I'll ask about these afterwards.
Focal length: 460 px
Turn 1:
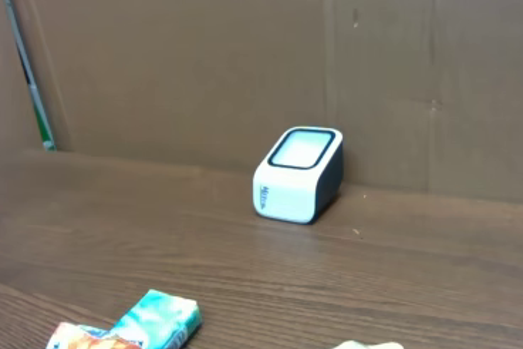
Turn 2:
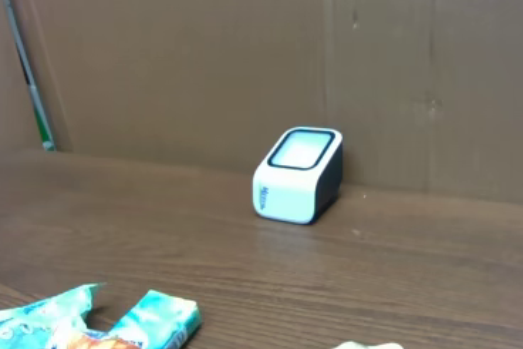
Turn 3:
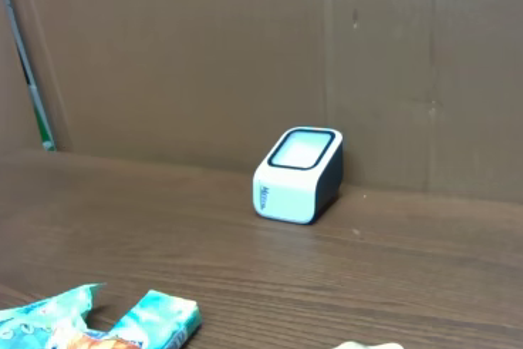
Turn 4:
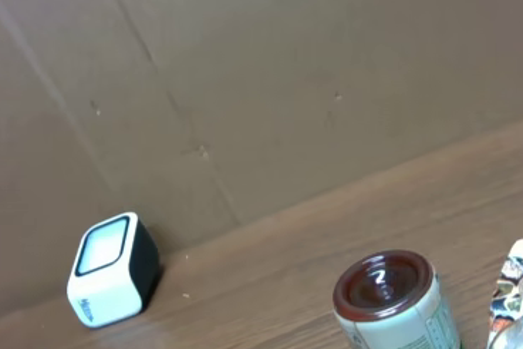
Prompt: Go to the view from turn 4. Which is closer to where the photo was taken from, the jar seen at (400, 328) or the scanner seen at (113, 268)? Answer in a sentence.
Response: The nearer to the camera, of the jar seen at (400, 328) and the scanner seen at (113, 268), is the jar.

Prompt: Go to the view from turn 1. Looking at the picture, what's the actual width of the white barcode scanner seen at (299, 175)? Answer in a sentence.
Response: Edge to edge, the white barcode scanner seen at (299, 175) spans 4.7 inches.

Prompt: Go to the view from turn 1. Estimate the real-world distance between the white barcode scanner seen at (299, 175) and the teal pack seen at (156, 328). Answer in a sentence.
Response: In the real scene, the white barcode scanner seen at (299, 175) and the teal pack seen at (156, 328) are separated by 10.4 inches, point to point.

